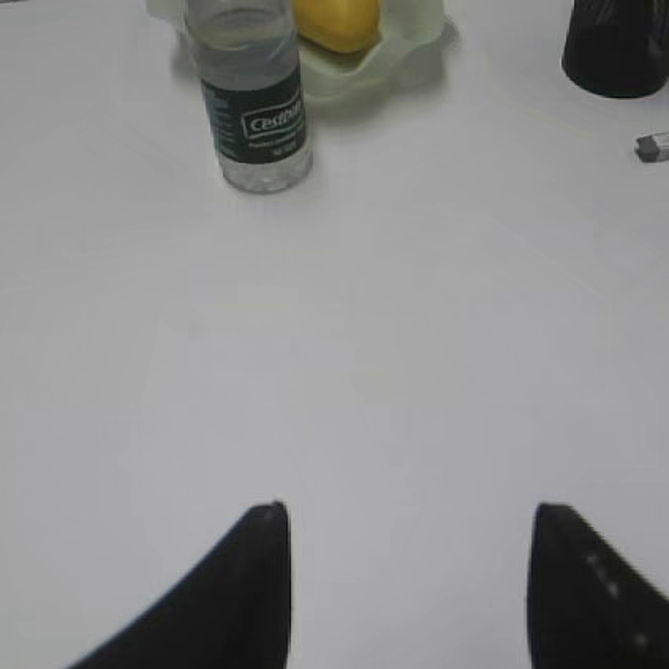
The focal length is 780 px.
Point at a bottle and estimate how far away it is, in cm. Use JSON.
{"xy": [244, 43], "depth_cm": 41.6}
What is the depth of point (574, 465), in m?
0.380
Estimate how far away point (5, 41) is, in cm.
58.3
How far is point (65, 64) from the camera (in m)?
0.568
